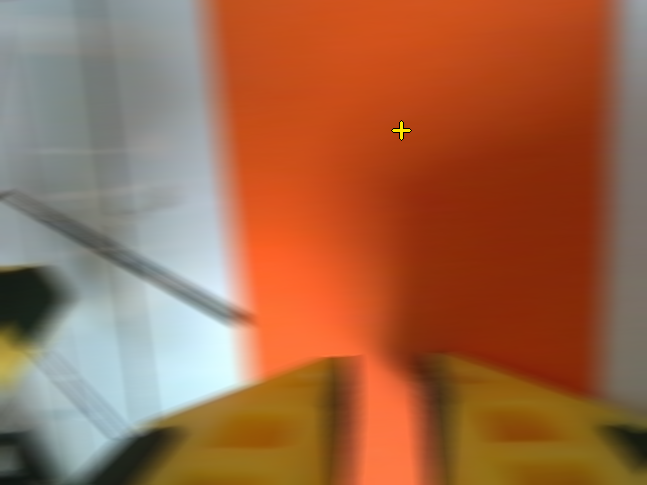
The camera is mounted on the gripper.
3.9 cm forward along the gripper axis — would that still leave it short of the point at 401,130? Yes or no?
No
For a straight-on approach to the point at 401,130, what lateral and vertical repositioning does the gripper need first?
0 cm right and 5 cm up, then it's aligned.
